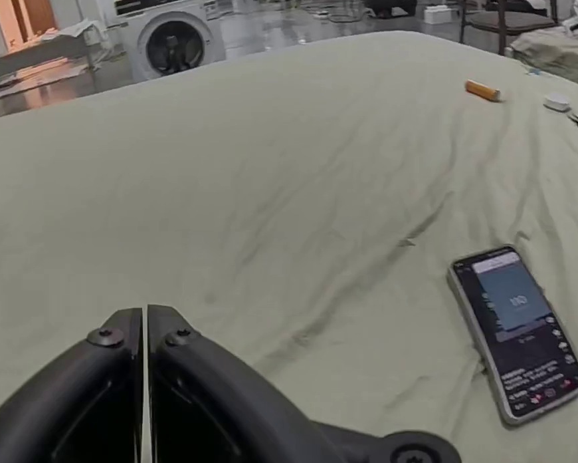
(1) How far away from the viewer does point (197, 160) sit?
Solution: 0.540 meters
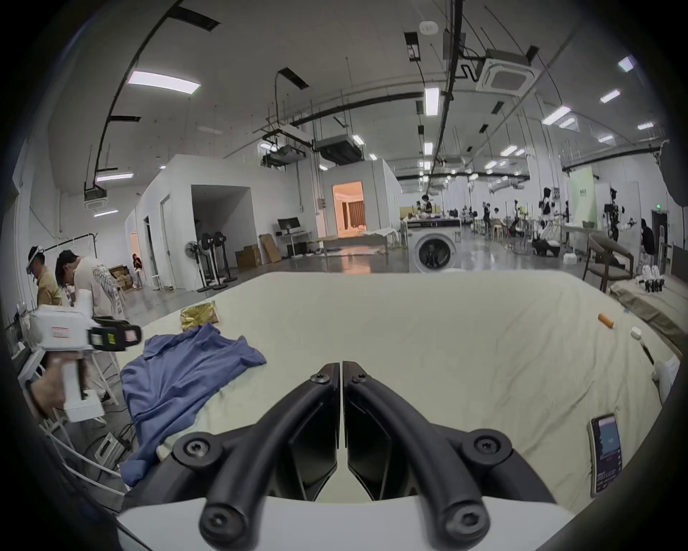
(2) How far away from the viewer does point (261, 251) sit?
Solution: 5.699 meters
